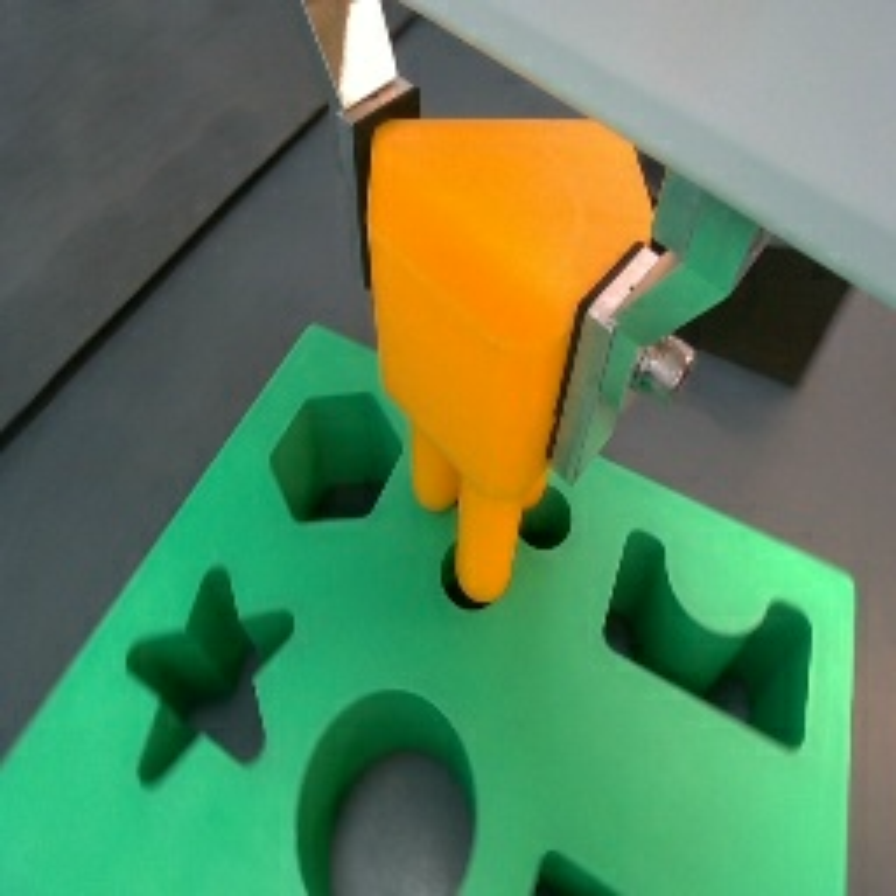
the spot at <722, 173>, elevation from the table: 7.1 inches
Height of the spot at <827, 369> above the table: 0.0 inches
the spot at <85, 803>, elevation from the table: 1.9 inches
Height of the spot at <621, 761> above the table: 1.9 inches
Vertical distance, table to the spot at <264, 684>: 1.9 inches
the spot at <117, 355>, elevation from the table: 0.0 inches
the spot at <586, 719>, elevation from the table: 1.9 inches
